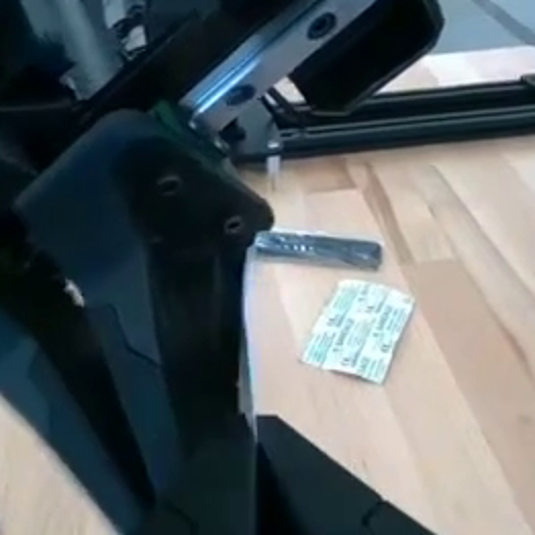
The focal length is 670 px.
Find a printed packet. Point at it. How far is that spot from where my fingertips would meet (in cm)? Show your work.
Where the fingertips would meet: pixel (256, 446), depth ≈ 10.9 cm
Printed packet: pixel (358, 331), depth ≈ 45.1 cm
Ahead = object depth - fingertip depth = 45.1 - 10.9 = 34.2 cm
Right of the fingertips ≈ 10.2 cm
Down from the fingertips ≈ -1.9 cm
Straight-line distance = √(ahead² + right² + down²) = √(34.2² + 10.2² + (-1.9)²) = 35.7 cm
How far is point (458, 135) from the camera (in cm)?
61.7
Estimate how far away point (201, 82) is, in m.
0.136
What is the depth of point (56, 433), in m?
0.134
